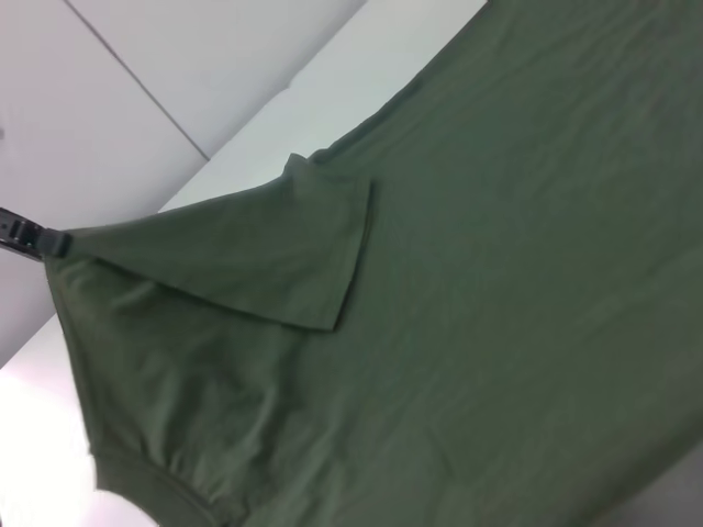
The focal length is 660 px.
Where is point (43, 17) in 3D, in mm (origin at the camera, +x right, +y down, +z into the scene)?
(-392, -311, 838)

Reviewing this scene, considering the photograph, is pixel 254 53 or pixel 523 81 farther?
pixel 254 53

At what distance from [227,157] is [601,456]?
730 mm

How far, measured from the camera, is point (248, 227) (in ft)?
2.165

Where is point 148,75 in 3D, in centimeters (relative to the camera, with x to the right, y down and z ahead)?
(-28.7, -26.3, 92.3)

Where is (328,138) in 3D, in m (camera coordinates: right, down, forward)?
(-0.033, -0.146, 0.762)

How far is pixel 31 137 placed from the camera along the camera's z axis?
0.862 metres

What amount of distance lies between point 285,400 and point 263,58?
681 mm

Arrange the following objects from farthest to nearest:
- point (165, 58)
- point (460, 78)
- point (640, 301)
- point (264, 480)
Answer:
point (165, 58) → point (460, 78) → point (264, 480) → point (640, 301)

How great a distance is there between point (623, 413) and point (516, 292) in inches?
4.37

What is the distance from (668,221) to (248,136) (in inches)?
26.22

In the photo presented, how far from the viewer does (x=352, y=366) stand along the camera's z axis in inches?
17.78

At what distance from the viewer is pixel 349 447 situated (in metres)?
0.401

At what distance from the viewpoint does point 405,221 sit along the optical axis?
1.763 ft

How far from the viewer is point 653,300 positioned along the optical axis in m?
0.349

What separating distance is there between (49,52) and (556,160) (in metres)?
0.678

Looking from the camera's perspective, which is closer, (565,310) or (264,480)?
(565,310)

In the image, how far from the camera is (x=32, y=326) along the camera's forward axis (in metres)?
0.916

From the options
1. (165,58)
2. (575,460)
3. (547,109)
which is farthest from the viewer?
(165,58)

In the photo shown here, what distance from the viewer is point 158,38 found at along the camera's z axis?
3.015 feet

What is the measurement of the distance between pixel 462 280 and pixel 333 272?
0.134 metres

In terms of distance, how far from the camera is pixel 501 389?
0.365m

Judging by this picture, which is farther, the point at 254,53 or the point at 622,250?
the point at 254,53
